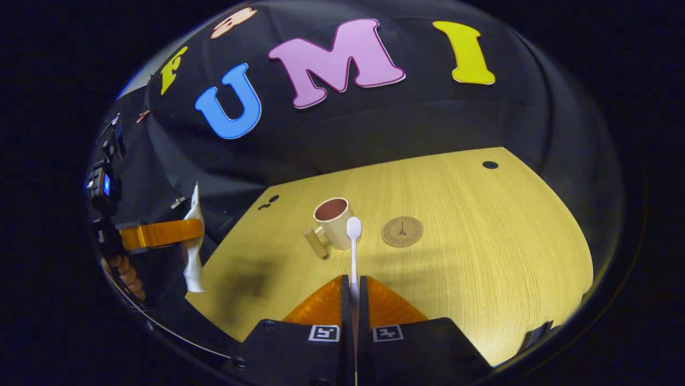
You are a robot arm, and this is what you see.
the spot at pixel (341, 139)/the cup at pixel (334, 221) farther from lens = spot at pixel (341, 139)
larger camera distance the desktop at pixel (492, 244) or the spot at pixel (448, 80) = spot at pixel (448, 80)
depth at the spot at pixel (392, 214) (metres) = 0.429
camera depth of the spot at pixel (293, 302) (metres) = 0.296
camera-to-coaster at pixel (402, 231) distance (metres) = 0.371
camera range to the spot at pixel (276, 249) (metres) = 0.464
